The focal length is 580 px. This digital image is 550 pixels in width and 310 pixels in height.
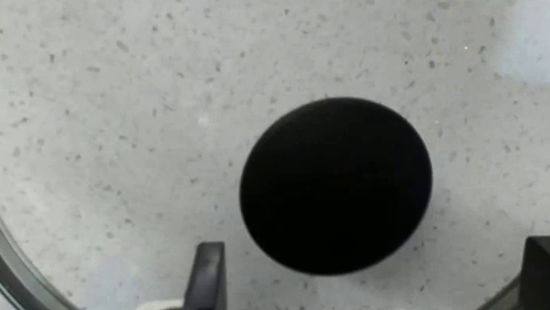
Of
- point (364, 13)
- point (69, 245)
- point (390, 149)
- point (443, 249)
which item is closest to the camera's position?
point (390, 149)

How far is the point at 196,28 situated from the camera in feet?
0.71

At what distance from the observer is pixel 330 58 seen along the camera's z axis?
22.6 centimetres

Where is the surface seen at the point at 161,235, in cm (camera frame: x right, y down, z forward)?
(-4.8, 3.4, 24.5)

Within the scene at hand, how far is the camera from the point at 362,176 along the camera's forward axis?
0.559 ft

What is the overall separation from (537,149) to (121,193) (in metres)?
0.17

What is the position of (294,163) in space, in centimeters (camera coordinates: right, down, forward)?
(0.5, 0.3, 16.7)

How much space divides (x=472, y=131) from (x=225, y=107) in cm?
10.3

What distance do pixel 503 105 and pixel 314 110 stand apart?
113mm

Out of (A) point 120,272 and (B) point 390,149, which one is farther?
(A) point 120,272

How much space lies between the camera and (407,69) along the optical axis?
0.757 ft

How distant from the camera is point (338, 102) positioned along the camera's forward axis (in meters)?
0.16

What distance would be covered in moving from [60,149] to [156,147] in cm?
3.7

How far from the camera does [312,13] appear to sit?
0.719ft

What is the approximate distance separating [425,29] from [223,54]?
0.252 ft

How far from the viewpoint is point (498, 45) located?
0.759 feet

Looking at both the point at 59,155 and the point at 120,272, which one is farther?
the point at 120,272

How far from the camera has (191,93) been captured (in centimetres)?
22.5

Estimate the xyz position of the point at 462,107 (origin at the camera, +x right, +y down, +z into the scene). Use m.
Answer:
(0.076, -0.019, 0.239)

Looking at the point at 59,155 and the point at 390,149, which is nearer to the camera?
the point at 390,149

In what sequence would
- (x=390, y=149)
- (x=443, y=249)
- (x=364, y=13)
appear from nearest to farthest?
(x=390, y=149)
(x=364, y=13)
(x=443, y=249)

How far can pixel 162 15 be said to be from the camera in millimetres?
213

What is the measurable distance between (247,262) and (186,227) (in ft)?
0.11
